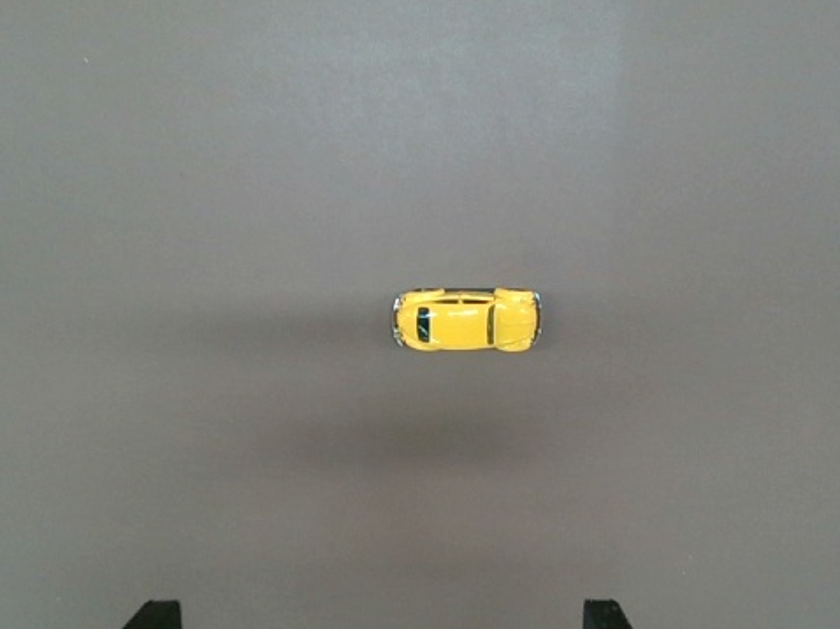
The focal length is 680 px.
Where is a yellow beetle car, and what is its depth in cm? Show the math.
Position in the image: (434, 318)
Edges: (392, 319), (540, 319)
Apparent size = 540 - 392 = 148 px
Physical size ≈ 11.0 cm
Distance from the camera = focal length * physical size / apparent size = 680 * 11.0 / 148 = 50.5 cm
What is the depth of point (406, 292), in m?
0.52
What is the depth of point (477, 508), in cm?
57.0
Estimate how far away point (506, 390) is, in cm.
54.3
